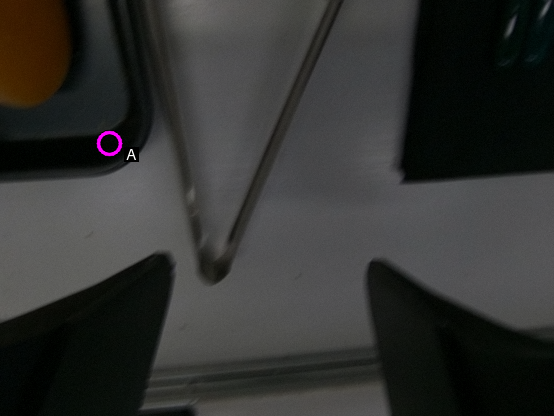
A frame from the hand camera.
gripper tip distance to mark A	14 centimeters
